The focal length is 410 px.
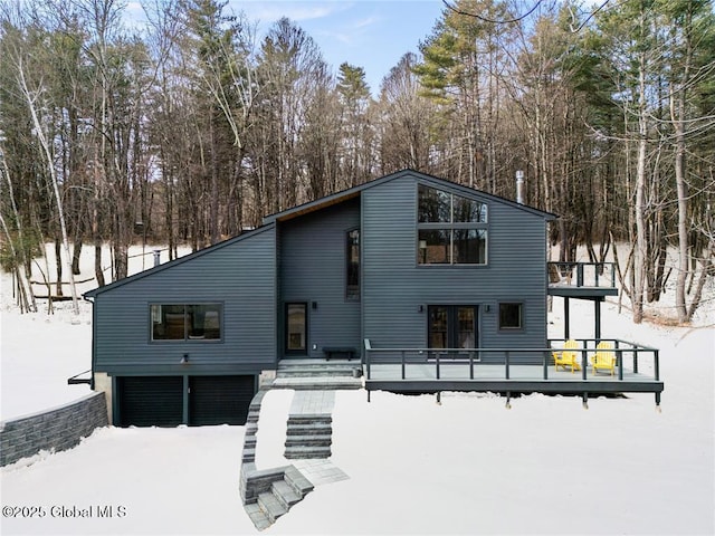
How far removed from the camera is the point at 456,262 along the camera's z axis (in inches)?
396

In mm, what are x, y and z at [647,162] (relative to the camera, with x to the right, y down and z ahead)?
(10541, -3839, 14781)

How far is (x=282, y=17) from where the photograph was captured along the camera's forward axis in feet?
63.6

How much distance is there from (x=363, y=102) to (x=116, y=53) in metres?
12.3

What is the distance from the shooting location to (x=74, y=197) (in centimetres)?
2022

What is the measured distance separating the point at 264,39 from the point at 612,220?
803 inches

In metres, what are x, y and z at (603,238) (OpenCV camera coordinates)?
(13.69, -1.65, 22.59)

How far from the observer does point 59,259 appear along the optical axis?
1966cm

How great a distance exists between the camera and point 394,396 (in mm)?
8445

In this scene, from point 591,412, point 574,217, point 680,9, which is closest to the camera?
point 591,412

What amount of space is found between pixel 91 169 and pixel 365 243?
15.5 m

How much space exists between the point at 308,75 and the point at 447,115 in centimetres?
714

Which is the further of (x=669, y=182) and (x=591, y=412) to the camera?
(x=669, y=182)

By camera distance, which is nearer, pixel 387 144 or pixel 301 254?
pixel 301 254

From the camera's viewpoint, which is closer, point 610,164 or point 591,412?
point 591,412

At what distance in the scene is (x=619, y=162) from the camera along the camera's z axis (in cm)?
2022

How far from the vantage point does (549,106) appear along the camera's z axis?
17266mm

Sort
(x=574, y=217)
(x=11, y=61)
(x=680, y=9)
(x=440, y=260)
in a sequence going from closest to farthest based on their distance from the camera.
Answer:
(x=440, y=260), (x=680, y=9), (x=11, y=61), (x=574, y=217)

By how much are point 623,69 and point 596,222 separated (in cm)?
1293

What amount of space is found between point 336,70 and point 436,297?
17348 mm

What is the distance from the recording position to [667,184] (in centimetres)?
1789

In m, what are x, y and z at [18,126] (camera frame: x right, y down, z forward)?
(-15.07, -6.28, 18.06)

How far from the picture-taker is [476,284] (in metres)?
10.0
